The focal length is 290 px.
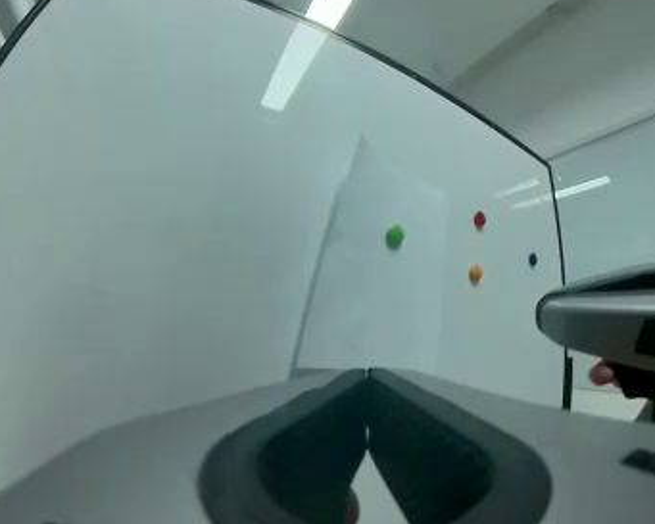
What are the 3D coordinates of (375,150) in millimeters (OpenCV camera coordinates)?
(75, -178, 436)

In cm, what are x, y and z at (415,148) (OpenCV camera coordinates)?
(15.5, -20.1, 47.3)

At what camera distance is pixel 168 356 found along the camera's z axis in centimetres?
29.6

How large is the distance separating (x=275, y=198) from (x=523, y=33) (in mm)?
2999

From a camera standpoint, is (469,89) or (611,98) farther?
(469,89)

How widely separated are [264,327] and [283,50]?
0.414 m

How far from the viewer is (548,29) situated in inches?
63.33

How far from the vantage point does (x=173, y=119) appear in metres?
0.323

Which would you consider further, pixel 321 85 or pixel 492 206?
pixel 492 206

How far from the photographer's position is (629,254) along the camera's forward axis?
1.219 metres

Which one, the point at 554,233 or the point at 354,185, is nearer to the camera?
the point at 354,185

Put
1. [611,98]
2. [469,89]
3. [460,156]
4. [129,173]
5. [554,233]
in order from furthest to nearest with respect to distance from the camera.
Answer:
[469,89]
[611,98]
[554,233]
[460,156]
[129,173]

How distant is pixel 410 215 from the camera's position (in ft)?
1.459

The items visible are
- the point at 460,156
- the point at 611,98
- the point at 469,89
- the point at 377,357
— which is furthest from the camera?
the point at 469,89

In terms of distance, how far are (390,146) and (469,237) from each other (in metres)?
0.223

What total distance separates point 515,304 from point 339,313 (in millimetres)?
408

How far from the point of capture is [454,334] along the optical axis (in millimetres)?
451

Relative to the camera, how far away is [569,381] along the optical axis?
0.605 meters

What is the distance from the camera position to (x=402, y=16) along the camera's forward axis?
74.24 inches

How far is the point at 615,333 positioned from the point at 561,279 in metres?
0.716

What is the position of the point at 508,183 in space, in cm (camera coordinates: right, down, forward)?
(42.0, -18.0, 58.2)

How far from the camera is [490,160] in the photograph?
0.565m

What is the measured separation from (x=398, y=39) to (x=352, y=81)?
2.450 meters
